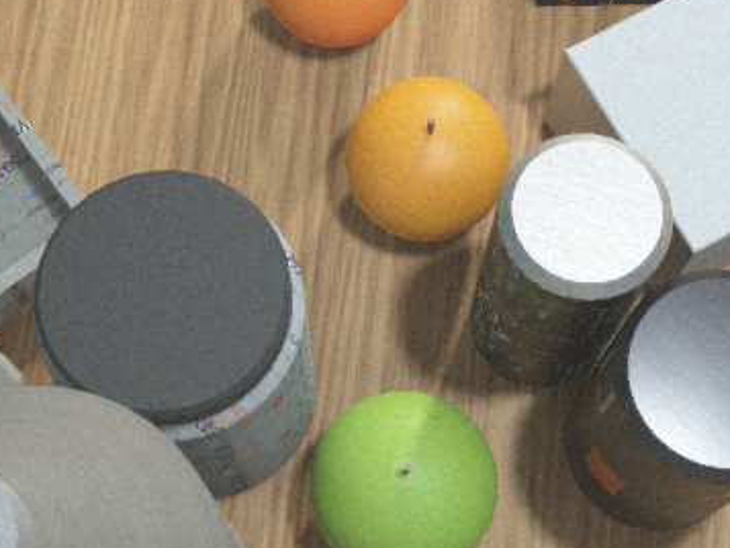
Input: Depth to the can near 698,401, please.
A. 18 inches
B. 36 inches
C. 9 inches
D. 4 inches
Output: A
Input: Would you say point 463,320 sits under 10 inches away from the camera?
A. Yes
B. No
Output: B
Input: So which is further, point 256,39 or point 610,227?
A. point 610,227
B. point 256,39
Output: B
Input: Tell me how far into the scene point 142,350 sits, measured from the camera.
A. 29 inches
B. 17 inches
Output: B
